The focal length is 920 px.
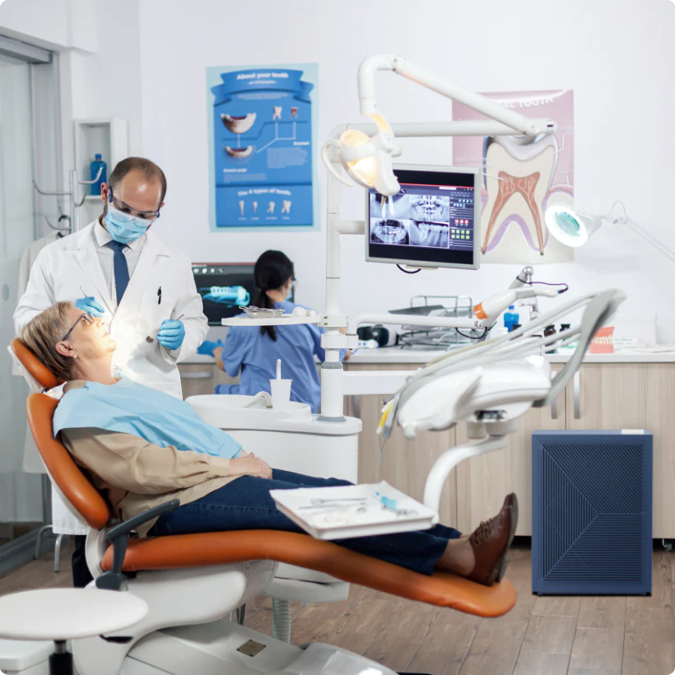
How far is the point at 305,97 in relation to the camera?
4.12 meters

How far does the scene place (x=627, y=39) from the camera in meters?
3.86

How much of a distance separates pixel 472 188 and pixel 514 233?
1484mm

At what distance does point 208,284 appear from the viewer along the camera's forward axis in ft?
12.9

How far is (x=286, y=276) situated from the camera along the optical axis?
3.42 meters

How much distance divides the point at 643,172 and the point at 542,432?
134 centimetres

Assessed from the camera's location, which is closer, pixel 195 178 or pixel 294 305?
pixel 294 305

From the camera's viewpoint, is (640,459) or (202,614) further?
(640,459)

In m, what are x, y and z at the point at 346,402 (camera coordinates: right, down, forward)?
(0.04, 0.26, 3.72)

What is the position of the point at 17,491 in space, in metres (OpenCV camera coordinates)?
(-1.33, 0.64, 3.80)

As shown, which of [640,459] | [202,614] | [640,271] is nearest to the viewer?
[202,614]

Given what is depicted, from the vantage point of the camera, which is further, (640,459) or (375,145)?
(640,459)

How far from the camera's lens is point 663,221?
3877 mm

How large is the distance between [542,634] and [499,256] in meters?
1.76

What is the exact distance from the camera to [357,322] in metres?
2.49

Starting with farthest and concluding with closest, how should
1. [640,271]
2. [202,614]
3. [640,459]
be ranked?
[640,271]
[640,459]
[202,614]

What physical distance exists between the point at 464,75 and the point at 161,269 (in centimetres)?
181

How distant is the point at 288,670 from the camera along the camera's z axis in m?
1.98

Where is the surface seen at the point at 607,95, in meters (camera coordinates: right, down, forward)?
(1.15, -1.03, 3.89)

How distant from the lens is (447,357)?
1.79m

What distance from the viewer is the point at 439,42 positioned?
4.01m

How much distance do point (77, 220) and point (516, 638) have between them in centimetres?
237

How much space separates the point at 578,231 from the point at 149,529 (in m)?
2.29
